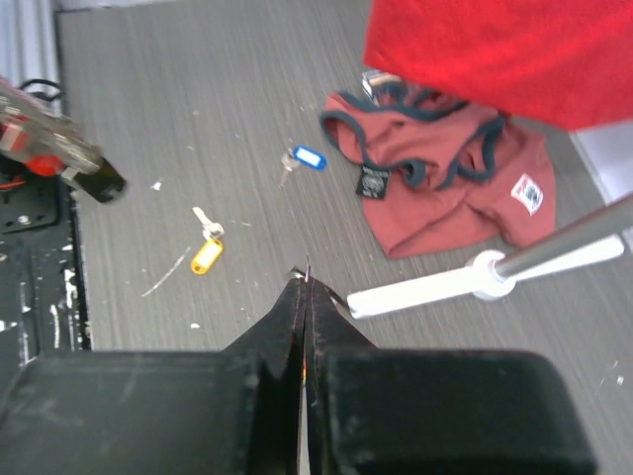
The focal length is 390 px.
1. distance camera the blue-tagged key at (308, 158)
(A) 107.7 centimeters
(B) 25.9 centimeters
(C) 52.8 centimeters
C
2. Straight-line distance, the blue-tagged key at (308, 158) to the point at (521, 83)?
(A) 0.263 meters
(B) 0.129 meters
A
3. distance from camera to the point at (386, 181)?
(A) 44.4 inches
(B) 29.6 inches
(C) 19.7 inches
C
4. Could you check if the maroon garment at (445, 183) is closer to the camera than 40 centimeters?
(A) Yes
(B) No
B
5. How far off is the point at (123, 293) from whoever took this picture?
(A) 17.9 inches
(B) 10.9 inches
A
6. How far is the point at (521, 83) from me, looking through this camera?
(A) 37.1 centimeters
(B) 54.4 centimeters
A
